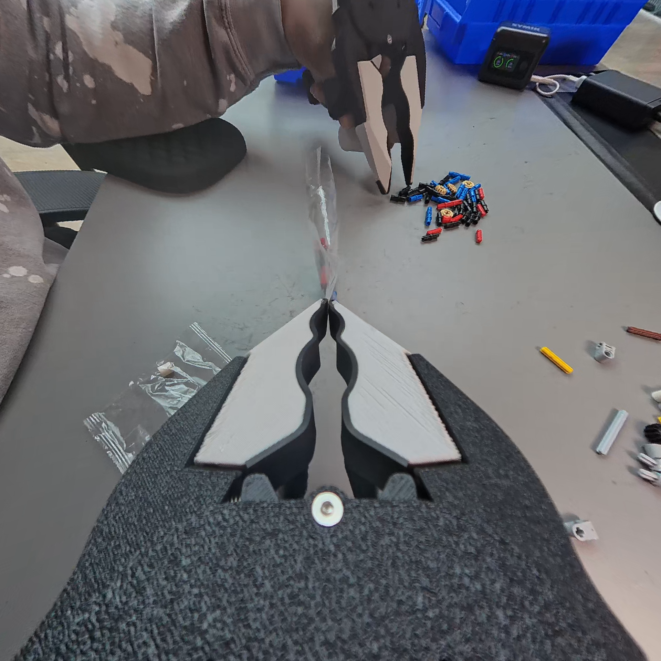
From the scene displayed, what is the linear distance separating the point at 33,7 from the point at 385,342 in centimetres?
39.9

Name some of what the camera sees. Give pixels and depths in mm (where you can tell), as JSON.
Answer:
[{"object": "empty crumpled bag", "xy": [157, 389], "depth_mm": 188}, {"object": "blue bin", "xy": [475, 29], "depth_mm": 431}, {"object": "grey tube", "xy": [611, 431], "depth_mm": 181}, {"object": "yellow rod", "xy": [556, 360], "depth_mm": 204}, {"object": "clear plastic bag", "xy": [323, 214]}]

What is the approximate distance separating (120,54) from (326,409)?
35.8 centimetres

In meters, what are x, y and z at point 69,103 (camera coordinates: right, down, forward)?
(-0.246, -0.214, 0.262)

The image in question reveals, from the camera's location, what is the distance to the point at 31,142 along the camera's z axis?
0.953ft

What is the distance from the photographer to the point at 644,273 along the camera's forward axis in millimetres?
254

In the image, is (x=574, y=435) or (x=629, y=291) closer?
(x=574, y=435)

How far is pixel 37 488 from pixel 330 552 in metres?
0.208

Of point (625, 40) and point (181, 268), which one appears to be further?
point (625, 40)

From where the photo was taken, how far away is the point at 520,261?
0.257 metres

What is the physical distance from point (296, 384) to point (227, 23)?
1.108ft

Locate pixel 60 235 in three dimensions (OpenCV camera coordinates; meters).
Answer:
(-0.341, -0.120, 0.351)

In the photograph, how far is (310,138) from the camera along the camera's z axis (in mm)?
347

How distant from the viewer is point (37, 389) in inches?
7.29

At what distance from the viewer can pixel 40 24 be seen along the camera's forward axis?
233 mm

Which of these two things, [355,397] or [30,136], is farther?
[30,136]

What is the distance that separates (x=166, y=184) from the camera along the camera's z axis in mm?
281

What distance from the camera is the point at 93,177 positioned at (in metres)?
0.388
